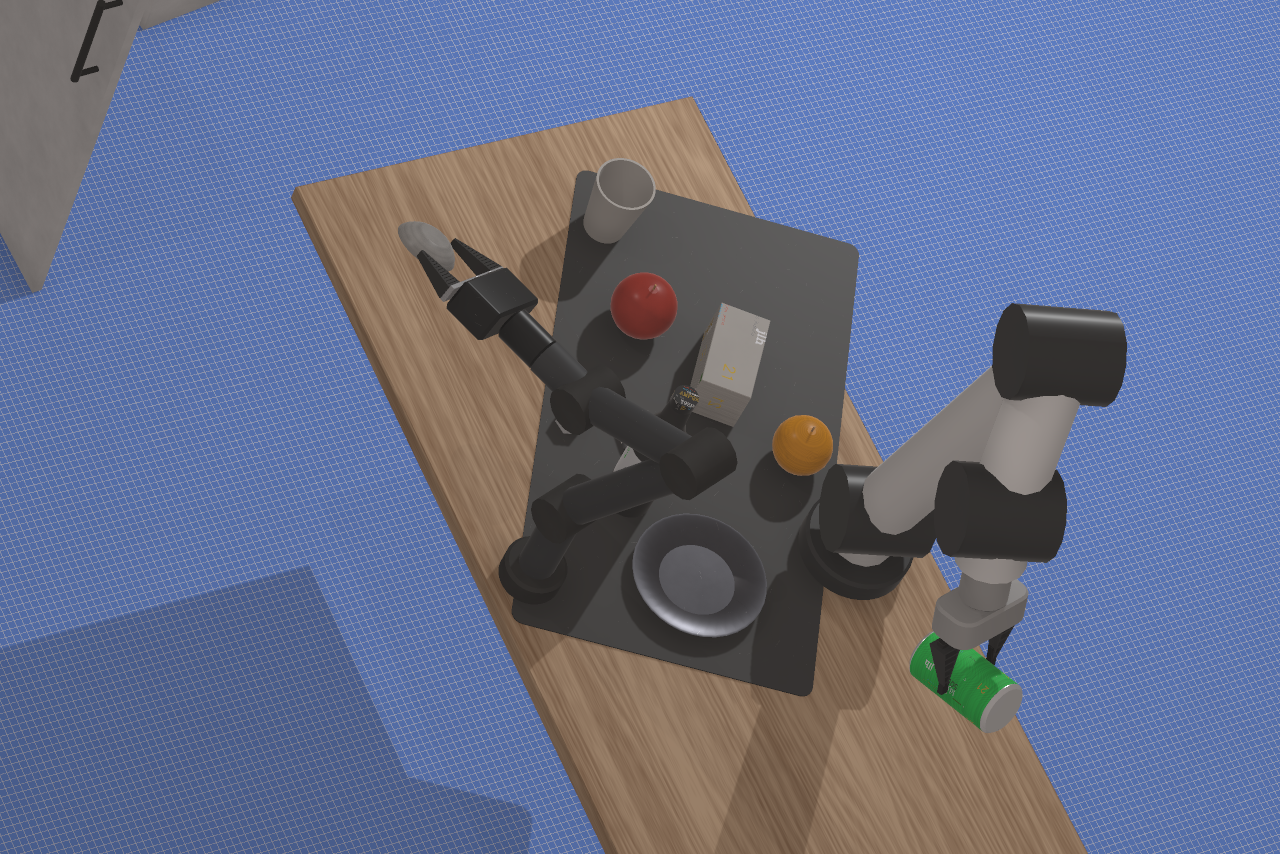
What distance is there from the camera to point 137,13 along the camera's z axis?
5841 millimetres

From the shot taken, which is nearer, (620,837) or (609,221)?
(620,837)

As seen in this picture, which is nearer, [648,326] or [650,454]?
[650,454]

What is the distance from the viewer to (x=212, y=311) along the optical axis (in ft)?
21.100

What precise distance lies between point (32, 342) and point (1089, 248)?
159.3 centimetres

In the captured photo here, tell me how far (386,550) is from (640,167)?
0.759 metres

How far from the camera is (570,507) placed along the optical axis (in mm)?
5415

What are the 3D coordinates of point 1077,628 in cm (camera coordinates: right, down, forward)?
(60.3, 27.8, 659.2)

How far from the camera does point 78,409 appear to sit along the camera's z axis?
6.288m

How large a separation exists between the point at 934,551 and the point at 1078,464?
0.942ft

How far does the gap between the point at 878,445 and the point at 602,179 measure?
948 millimetres

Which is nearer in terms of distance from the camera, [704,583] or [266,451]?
[704,583]

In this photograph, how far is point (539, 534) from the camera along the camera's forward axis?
5490mm

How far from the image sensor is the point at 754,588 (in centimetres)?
566.4

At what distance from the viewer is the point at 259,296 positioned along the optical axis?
21.216 feet

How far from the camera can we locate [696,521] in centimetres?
568.7

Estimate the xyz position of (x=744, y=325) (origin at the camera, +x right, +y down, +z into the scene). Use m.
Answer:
(0.127, -0.123, 5.789)
